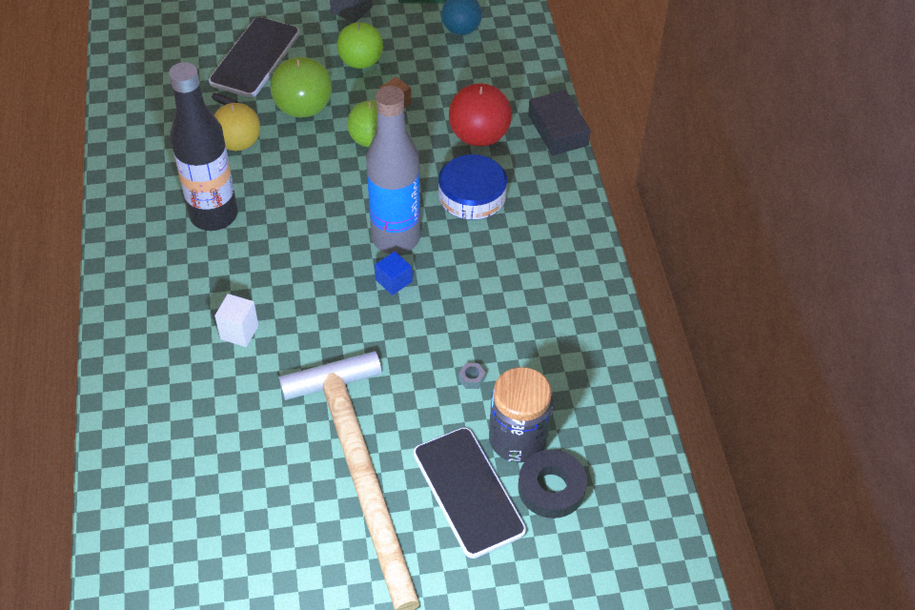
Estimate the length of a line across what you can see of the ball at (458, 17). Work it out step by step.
True span ~ 5.5 cm
Edge pixels: (441, 17), (481, 17)
Apparent span = 481 - 441 = 40 px
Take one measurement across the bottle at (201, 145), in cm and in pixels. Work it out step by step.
True span ~ 5.8 cm
Edge pixels: (174, 151), (224, 141)
Apparent span = sqrt((224 - 174)**2 + (151 - 141)**2) = 51 px
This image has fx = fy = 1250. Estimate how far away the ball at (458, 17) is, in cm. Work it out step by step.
Distance from the camera = focal length * true span / apparent span = 1250 * 5.5 / 40 = 171.9 cm
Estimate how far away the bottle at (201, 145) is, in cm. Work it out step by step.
Distance from the camera = focal length * true span / apparent span = 1250 * 5.8 / 51 = 142.2 cm
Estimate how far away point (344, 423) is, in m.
1.331
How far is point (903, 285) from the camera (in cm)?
154.7
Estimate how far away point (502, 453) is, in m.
1.322
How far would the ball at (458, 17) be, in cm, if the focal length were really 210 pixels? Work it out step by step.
Distance from the camera = focal length * true span / apparent span = 210 * 5.5 / 40 = 28.9 cm
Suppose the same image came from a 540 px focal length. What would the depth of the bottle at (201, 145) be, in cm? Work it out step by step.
Distance from the camera = focal length * true span / apparent span = 540 * 5.8 / 51 = 61.4 cm
